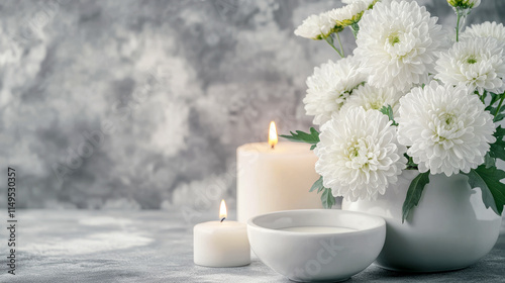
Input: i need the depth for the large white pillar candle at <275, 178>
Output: about 94.2 cm
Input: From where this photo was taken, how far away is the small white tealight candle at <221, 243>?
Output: about 88.3 cm
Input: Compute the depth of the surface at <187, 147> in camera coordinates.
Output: about 115.0 cm
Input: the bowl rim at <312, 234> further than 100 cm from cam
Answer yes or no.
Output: no
